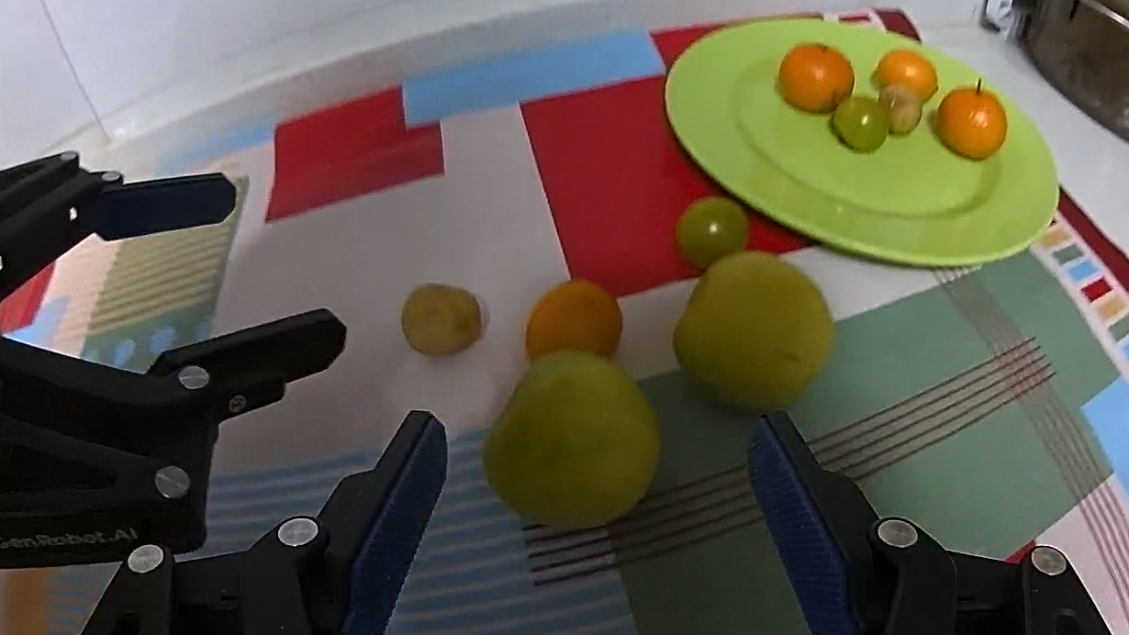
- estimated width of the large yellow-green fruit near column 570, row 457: 42 millimetres.
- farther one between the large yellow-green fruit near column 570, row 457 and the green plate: The green plate.
